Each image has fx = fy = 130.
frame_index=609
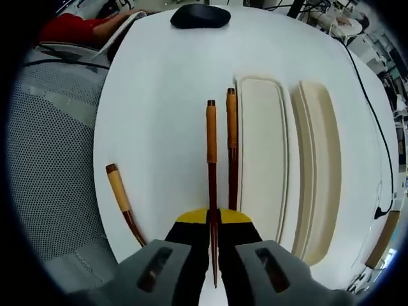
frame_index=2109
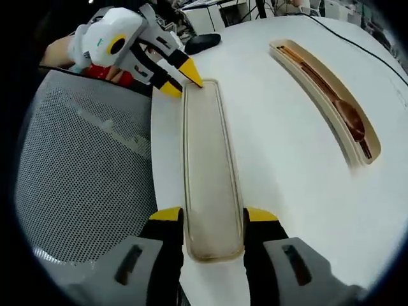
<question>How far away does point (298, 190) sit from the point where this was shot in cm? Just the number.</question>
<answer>11</answer>
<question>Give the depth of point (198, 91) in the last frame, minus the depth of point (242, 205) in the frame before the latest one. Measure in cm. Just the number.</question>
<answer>6</answer>
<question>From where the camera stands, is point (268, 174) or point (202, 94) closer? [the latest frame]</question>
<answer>point (268, 174)</answer>
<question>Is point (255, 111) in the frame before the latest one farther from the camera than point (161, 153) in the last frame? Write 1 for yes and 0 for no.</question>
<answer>0</answer>
